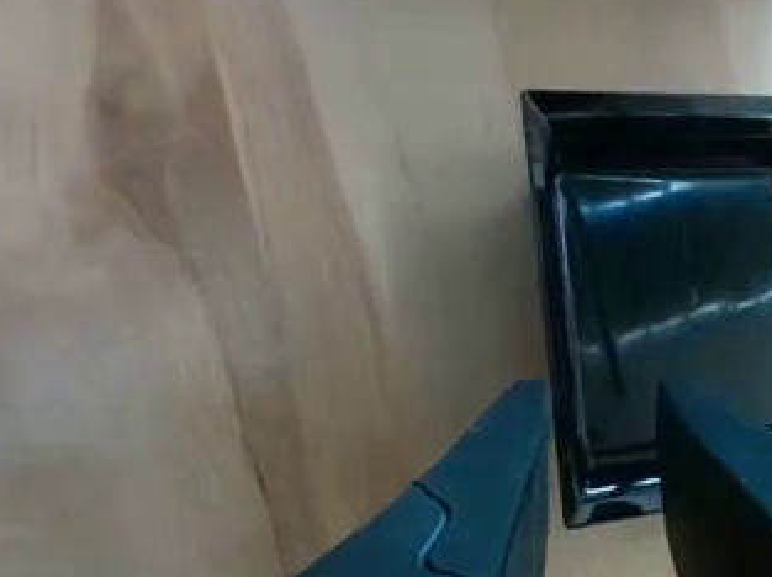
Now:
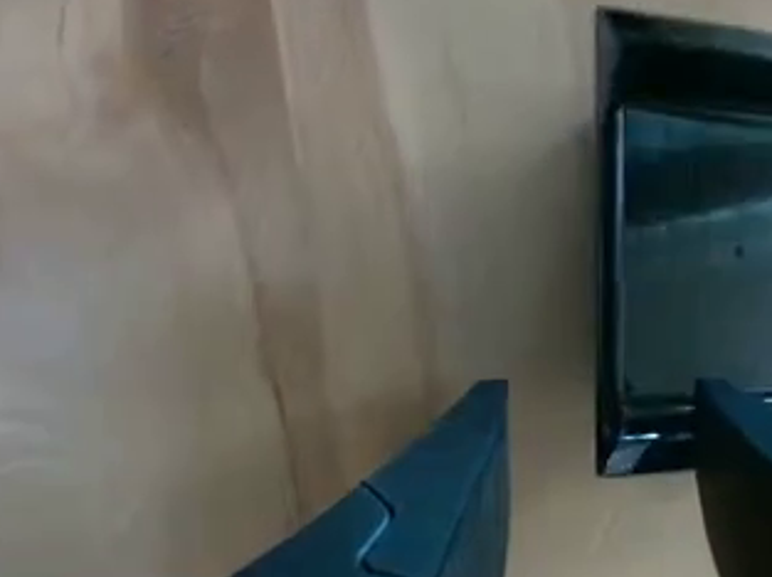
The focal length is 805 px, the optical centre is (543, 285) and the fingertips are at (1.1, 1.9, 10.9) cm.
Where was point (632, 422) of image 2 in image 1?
[598, 470]
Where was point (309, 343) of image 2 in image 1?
[287, 430]
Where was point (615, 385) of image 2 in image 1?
[577, 435]
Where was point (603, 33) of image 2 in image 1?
[531, 113]
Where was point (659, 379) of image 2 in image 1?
[621, 430]
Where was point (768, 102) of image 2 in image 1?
[704, 155]
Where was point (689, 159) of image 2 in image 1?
[633, 216]
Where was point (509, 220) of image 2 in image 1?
[466, 295]
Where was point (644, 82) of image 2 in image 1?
[580, 152]
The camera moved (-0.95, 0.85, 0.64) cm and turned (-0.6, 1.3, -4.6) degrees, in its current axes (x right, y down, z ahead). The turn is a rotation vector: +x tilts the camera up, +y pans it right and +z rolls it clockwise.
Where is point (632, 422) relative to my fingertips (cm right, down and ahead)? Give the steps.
In image 1: (598, 470)
Lens distortion: small
With the camera's turn undone = (598, 470) rotated by (0.6, -1.3, 4.6) degrees = (565, 464)
Disparity in x = 565 − 632 = -67 px
Pixels from centre = 565 − 543 = 22 px
Depth = (focal length × move right − pixels from centre × move ahead) / disparity = (805 × (-0.95) − 22 × 0.64) / (-67) = (-764.75 − 14.08) / (-67) = -778.83 / (-67) = 11.6 cm
Right of the camera = (x − centre x) × depth / focal length = (632 − 543) × 11.6 / 805 = 1.3 cm
Down from the camera = (y − centre y) × depth / focal length = (422 − 285) × 11.6 / 805 = 2.0 cm
From the fingertips = (right, down, depth) − fingertips = (1.3, 2.0, 11.6) − (1.1, 1.9, 10.9) = (0.2, 0.1, 0.7) cm
Between the fingers? maybe
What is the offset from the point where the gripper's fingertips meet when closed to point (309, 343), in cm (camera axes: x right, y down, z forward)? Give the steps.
In image 1: (287, 430)
Lens distortion: small
With the camera's turn undone = (287, 430) rotated by (0.6, -1.3, 4.6) degrees = (257, 401)
Disparity in y = 401 − 343 = 58 px
Pixels from centre = 401 − 285 = 116 px
Depth = (focal length × move down − pixels from centre × move ahead) / disparity = (805 × 0.85 − 116 × 0.64) / 58 = (684.25 − 74.24) / 58 = 610.01 / 58 = 10.5 cm
Right of the camera = (x − centre x) × depth / focal length = (309 − 543) × 10.5 / 805 = -3.1 cm
Down from the camera = (y − centre y) × depth / focal length = (343 − 285) × 10.5 / 805 = 0.8 cm
From the fingertips = (right, down, depth) − fingertips = (-3.1, 0.8, 10.5) − (1.1, 1.9, 10.9) = (-4.2, -1.1, -0.4) cm
Between the fingers? maybe
